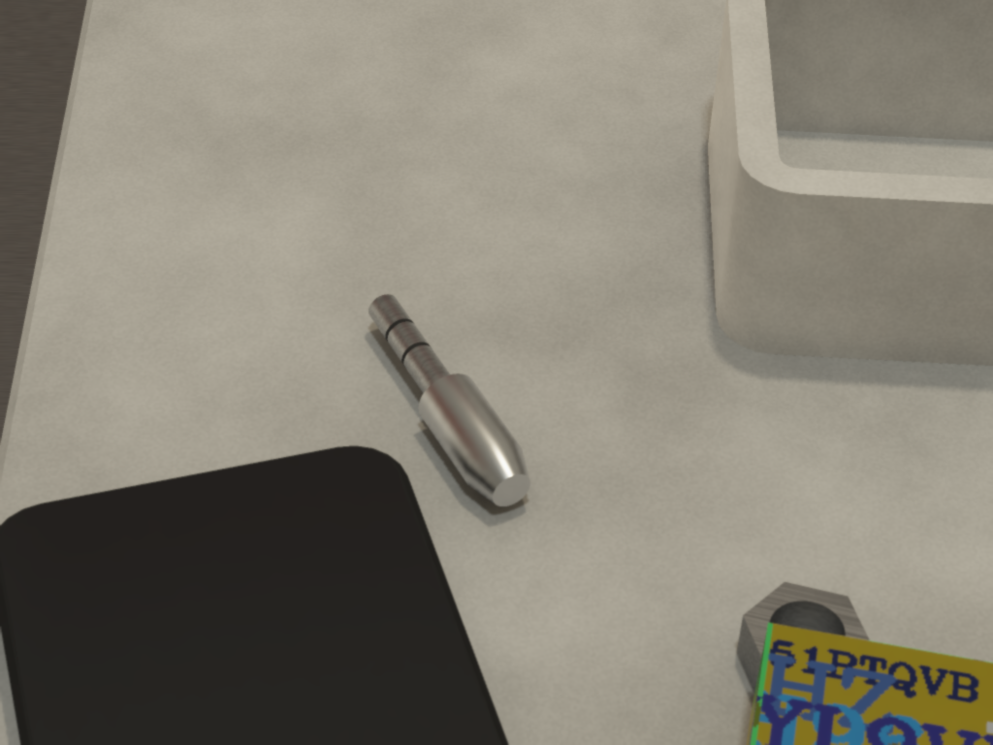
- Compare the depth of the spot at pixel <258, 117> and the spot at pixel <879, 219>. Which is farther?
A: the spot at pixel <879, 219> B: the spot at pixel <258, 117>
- B
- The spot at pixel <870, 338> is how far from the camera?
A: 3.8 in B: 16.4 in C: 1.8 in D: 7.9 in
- B
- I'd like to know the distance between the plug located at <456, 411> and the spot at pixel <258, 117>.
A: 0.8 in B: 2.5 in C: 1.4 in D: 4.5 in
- D
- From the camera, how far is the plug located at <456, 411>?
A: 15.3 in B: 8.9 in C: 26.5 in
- A
